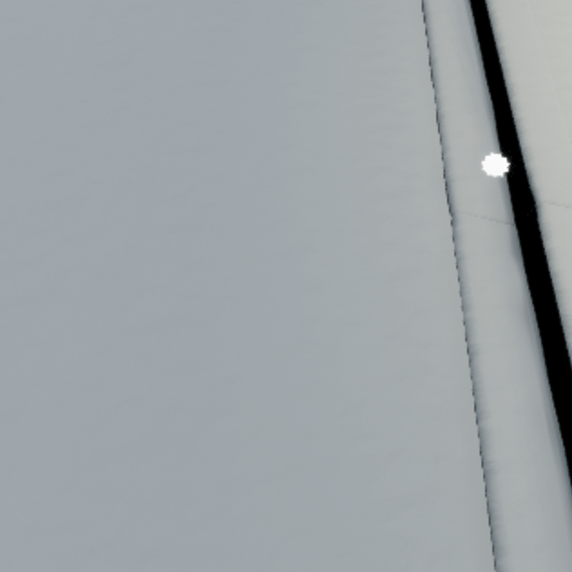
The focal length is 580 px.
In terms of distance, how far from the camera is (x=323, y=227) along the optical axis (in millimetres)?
3490

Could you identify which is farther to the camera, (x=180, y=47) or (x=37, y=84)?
(x=180, y=47)

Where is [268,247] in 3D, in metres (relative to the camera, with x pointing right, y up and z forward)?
(-0.12, 0.20, 3.29)

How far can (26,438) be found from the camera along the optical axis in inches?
90.0

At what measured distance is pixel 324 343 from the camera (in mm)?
3016

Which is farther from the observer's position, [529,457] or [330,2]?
[330,2]

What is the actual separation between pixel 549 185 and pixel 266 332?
202 centimetres

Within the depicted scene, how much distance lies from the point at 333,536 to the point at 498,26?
4.04 meters

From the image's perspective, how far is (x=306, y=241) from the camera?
11.1 ft

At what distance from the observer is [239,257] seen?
10.4ft

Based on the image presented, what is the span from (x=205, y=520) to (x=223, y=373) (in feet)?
2.29

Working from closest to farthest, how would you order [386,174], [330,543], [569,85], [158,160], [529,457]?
[330,543], [529,457], [158,160], [386,174], [569,85]

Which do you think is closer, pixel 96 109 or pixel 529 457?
pixel 529 457

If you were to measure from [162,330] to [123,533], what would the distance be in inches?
38.3

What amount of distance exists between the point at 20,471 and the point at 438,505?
1851mm

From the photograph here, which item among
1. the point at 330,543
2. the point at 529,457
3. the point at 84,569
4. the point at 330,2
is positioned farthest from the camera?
the point at 330,2

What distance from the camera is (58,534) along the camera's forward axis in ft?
6.96

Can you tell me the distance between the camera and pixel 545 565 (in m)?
2.59

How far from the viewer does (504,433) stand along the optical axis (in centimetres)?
292

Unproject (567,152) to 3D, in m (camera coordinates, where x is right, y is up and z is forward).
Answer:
(1.73, 0.82, 4.04)

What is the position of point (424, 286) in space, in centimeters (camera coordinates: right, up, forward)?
(76, -2, 345)

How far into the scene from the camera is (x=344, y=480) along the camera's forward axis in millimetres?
2614

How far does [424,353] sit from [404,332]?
0.50ft
